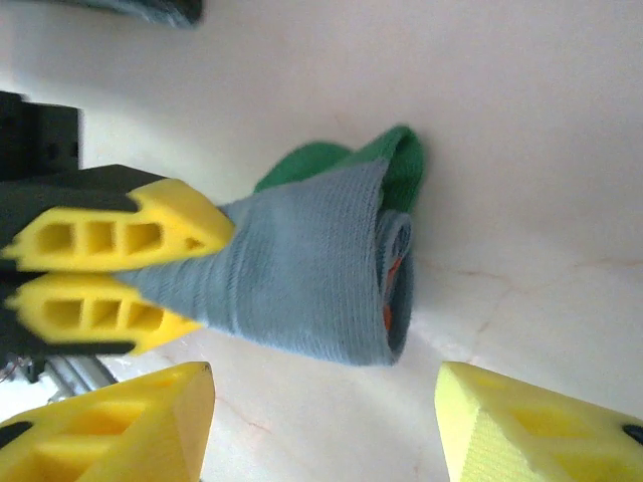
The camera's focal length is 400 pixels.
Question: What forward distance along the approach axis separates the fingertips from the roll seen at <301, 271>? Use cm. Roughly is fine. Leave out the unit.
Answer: 3

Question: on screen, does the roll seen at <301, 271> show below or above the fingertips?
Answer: above

